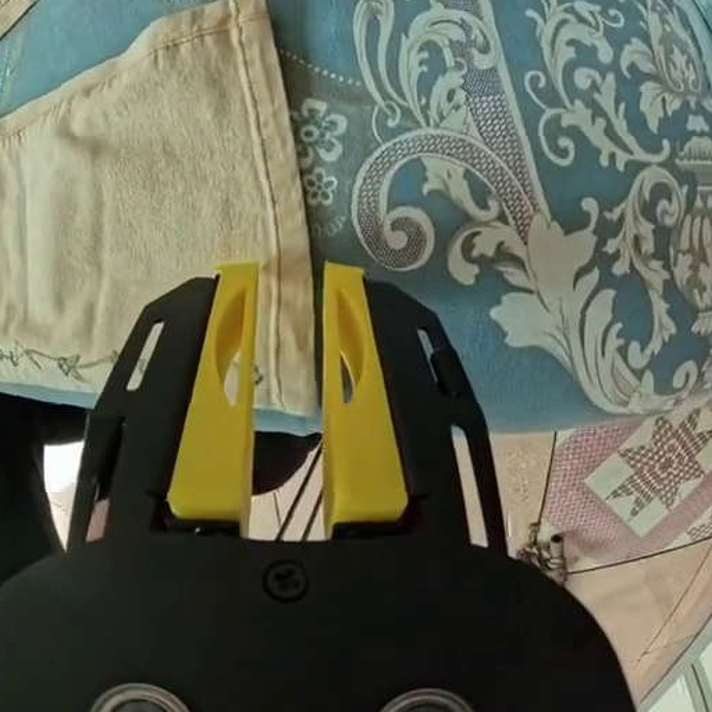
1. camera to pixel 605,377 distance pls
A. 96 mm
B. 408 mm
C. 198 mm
C
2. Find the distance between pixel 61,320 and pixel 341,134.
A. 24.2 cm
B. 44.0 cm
A
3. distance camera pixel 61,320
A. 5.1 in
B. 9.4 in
B
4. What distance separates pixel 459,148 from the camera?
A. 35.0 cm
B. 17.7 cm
B
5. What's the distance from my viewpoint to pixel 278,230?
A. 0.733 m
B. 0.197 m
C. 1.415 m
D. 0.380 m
B
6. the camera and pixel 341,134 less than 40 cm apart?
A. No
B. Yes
B
